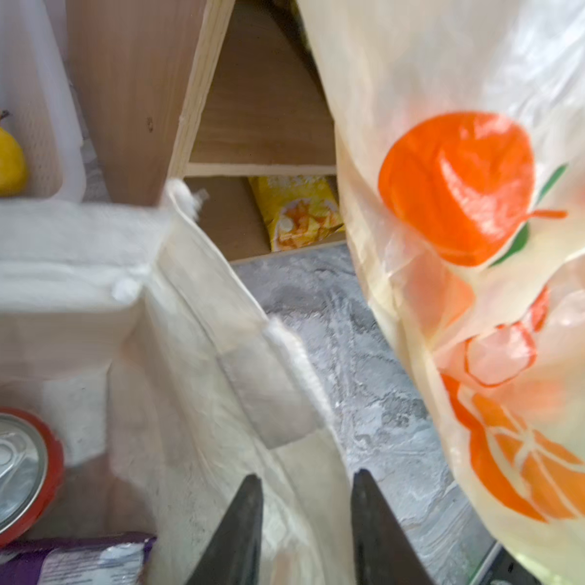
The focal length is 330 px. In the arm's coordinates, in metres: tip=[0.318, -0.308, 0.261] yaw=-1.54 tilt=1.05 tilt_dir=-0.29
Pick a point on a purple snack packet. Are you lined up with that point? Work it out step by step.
Purple snack packet: at (50, 561)
Spot straight below the gripper: (167, 494)
Error right in the image ≈ -0.068 m
Error up in the image ≈ -0.032 m
Image right, in the arm's axes = (cos(yaw), sin(yaw)) = (cos(-1.54), sin(-1.54)) = (0.031, -1.000)
Image up, in the arm's axes = (-sin(yaw), cos(yaw)) = (1.000, 0.031)
Move = error right × image right + error up × image up = -0.068 × (0.031, -1.000) + (-0.032) × (1.000, 0.031) = (-0.034, 0.067) m
Target = tip + move = (0.318, -0.308) + (-0.034, 0.067) = (0.284, -0.241) m
Length of the move = √((-0.034)² + 0.067²) = 0.075 m
Lined up (within 0.02 m)? 0.075 ≥ 0.02, so no
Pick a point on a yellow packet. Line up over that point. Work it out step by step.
Yellow packet: at (298, 205)
Spot straight below the gripper: (167, 494)
Error right in the image ≈ 0.099 m
Error up in the image ≈ 0.311 m
Image right, in the arm's axes = (cos(yaw), sin(yaw)) = (cos(-1.54), sin(-1.54)) = (0.031, -1.000)
Image up, in the arm's axes = (-sin(yaw), cos(yaw)) = (1.000, 0.031)
Move = error right × image right + error up × image up = 0.099 × (0.031, -1.000) + 0.311 × (1.000, 0.031) = (0.314, -0.089) m
Target = tip + move = (0.318, -0.308) + (0.314, -0.089) = (0.632, -0.397) m
Length of the move = √(0.314² + (-0.089)²) = 0.326 m
Lined up before the move (within 0.02 m)? 0.326 ≥ 0.02, so no
